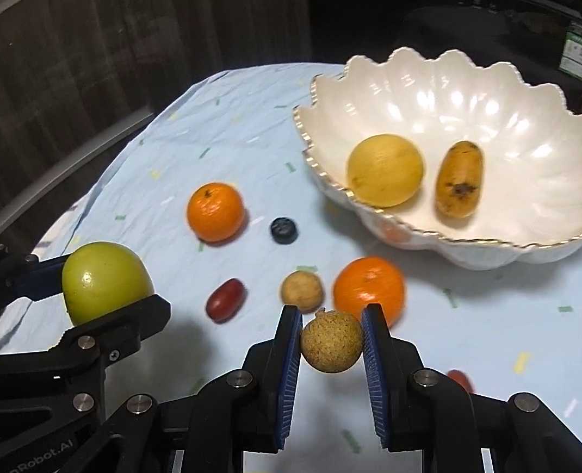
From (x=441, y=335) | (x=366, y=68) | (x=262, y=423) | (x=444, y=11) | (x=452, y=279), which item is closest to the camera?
(x=262, y=423)

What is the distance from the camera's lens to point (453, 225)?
232 millimetres

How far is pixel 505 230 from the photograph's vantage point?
0.219 metres

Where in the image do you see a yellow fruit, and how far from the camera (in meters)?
(384,170), 0.218 meters

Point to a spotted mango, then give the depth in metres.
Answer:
(459, 185), 0.205 metres

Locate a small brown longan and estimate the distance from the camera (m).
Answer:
[332, 340], 0.106 m

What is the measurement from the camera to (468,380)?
16.2 centimetres

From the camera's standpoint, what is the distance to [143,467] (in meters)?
0.053

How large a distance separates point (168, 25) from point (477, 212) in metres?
0.596

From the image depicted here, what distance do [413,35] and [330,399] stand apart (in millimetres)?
591

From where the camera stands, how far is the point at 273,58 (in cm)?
70.9

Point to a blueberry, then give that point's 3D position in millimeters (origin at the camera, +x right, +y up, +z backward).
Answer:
(284,230), at (-5, 4, -250)

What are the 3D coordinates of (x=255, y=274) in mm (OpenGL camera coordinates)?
(-26, -27, -240)

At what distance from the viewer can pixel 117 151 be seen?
586 mm

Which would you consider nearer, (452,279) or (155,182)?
(452,279)

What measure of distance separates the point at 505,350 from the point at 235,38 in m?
0.708

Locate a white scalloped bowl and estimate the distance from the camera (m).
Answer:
[533, 135], 0.266 m

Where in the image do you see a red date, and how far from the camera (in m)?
(226, 299), 0.214 m

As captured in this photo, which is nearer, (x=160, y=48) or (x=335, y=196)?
(x=335, y=196)

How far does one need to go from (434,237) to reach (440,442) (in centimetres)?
13.0

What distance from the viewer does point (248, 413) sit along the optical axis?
0.074m

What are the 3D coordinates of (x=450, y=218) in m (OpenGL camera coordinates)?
(0.121, 0.013, -0.237)

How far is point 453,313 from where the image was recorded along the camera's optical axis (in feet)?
0.641
